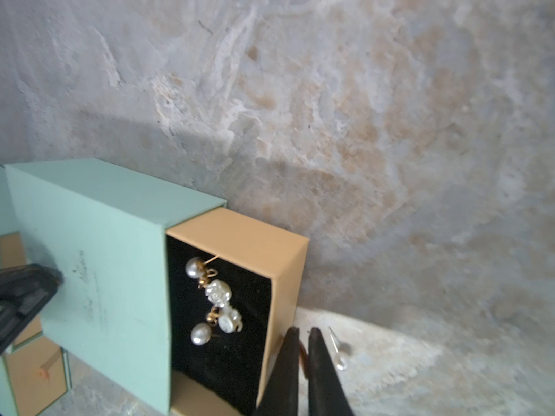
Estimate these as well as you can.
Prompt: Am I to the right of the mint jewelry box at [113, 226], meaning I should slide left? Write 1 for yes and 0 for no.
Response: 1

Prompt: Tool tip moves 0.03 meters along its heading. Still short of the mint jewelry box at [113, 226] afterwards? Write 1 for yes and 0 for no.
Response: 0

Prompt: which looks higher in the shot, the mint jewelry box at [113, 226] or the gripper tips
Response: The mint jewelry box at [113, 226]

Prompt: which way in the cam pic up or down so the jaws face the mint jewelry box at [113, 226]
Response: Up

